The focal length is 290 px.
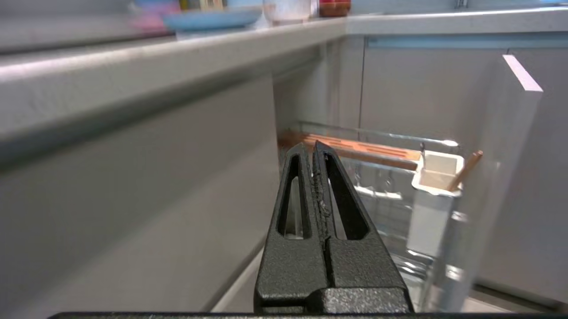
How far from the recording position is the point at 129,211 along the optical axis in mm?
319

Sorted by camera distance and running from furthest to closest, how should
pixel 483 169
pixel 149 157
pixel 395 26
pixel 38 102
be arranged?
pixel 395 26 > pixel 483 169 > pixel 149 157 > pixel 38 102

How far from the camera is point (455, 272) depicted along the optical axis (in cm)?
55.0

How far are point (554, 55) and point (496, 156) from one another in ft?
1.208

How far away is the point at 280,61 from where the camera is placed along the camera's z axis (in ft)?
1.847

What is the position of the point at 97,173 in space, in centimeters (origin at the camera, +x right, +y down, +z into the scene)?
(-18.2, 0.8, 28.1)

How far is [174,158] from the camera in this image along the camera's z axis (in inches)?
14.17

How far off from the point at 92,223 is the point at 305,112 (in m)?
0.647

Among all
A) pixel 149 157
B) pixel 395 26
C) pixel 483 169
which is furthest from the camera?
pixel 395 26

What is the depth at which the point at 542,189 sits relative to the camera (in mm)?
706

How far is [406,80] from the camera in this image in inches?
29.33

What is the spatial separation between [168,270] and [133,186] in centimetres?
14.1

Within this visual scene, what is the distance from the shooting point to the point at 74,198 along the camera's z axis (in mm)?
265

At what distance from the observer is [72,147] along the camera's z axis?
0.841 feet

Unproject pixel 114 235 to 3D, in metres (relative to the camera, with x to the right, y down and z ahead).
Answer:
(-0.183, 0.076, 0.309)

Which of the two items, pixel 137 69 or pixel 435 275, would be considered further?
pixel 435 275

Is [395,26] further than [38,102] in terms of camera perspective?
Yes

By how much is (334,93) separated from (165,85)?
599 millimetres

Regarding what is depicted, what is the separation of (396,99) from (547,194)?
1.431ft

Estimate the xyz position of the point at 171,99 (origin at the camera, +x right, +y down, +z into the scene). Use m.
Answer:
(-0.132, -0.078, 0.339)

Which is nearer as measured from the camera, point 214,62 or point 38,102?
point 38,102

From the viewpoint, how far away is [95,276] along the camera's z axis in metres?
0.300

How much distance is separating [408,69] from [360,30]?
15.8cm
